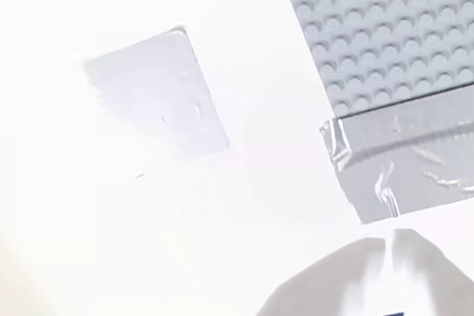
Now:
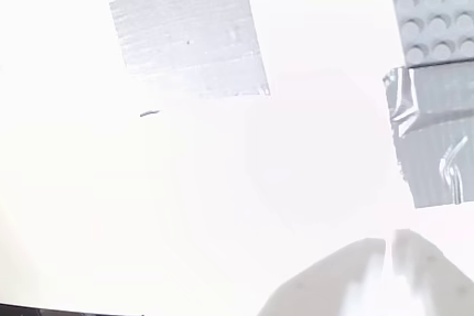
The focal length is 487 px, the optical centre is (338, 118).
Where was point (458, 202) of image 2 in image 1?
[395, 215]
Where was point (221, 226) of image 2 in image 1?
[211, 258]
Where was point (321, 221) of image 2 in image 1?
[289, 244]
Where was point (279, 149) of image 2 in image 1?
[247, 193]
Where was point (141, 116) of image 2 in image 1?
[135, 180]
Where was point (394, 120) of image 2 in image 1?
[333, 159]
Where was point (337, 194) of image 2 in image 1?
[298, 221]
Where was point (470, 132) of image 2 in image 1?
[395, 160]
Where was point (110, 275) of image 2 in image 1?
[127, 310]
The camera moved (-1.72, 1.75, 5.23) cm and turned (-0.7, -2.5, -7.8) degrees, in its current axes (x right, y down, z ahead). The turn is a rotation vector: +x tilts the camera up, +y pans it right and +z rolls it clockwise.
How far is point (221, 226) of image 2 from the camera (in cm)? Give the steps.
In image 1: (211, 258)
Lens distortion: too large to triangulate
Depth ~ 22.0 cm
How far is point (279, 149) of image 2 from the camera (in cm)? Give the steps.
In image 1: (247, 193)
Lens distortion: small
Without the rotation = (247, 193) rotated by (0.7, 2.5, 7.8) degrees = (260, 175)
Disparity in y = 175 - 149 = 26 px
Pixels from centre = 175 - 118 = 57 px
Depth = (focal length * move down - pixels from centre * move ahead) / disparity = (487 * 1.75 - 57 * 5.23) / 26 = (852.25 - 298.11) / 26 = 554.14 / 26 = 21.3 cm
